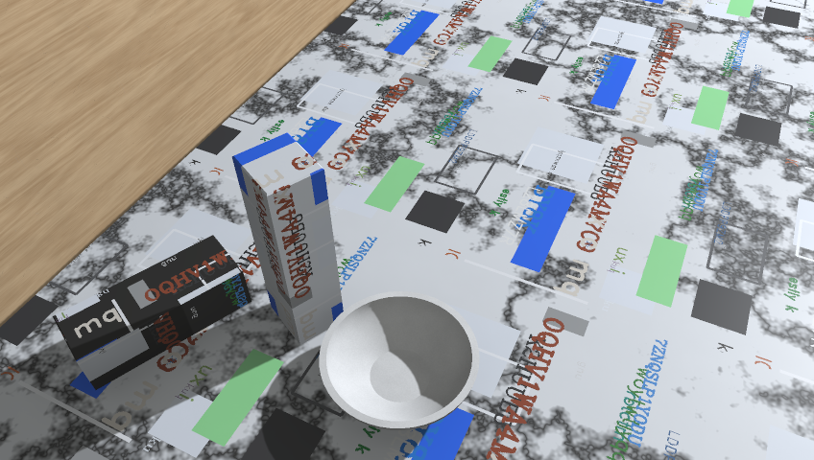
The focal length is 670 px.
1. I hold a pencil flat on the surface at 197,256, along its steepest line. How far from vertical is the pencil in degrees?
90
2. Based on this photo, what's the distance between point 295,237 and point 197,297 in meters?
0.094
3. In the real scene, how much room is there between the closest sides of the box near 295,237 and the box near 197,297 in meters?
0.014
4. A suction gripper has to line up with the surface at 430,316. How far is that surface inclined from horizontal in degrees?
50
